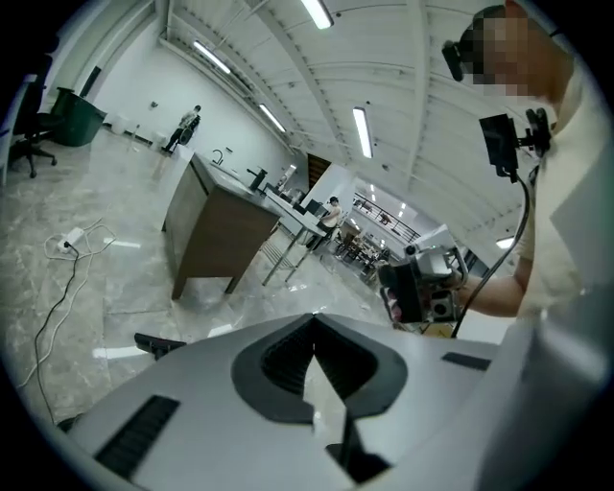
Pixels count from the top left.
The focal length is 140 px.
Query: I'm wondering how far pixel x=328, y=155 is from pixel x=226, y=295. In cm, please. A rough figure will do. Say it as you would aloud.
Result: Four hundred ninety-two centimetres.
Query: Can you tell me which is farther away, pixel x=352, y=123 or pixel x=284, y=311?
Result: Pixel x=352, y=123.
Query: what is distance between pixel x=398, y=154 and pixel x=300, y=284
In cm, please. A rough figure will do. Say it as you would aloud.
Result: Three hundred three centimetres.
